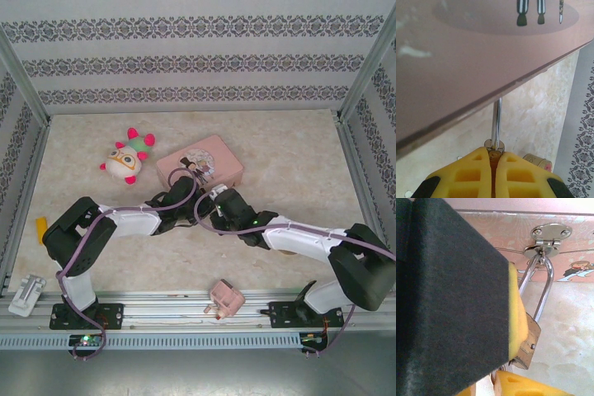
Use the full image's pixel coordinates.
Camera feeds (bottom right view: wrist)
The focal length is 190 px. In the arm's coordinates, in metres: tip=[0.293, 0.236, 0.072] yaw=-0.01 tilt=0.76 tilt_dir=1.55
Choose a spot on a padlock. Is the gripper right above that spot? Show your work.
Padlock: at (532, 338)
Spot straight below the gripper: (486, 379)
Offset right in the picture ~ 0.026 m
Offset up in the picture ~ 0.021 m
Picture right, in the arm's axes = (cos(yaw), sin(yaw)) = (cos(-0.01), sin(-0.01)) = (1.000, -0.010)
Picture up, in the arm's axes = (-sin(yaw), cos(yaw)) = (0.010, 1.000)
Move = offset right * picture right + offset up * picture up = 0.026 * (1.000, -0.010) + 0.021 * (0.010, 1.000) = (0.026, 0.021) m
New position = tip + move = (0.293, 0.236) + (0.026, 0.021) = (0.319, 0.257) m
Distance to move = sqrt(0.026**2 + 0.021**2) = 0.033 m
Lined up (within 0.02 m)? 0.033 >= 0.02, so no
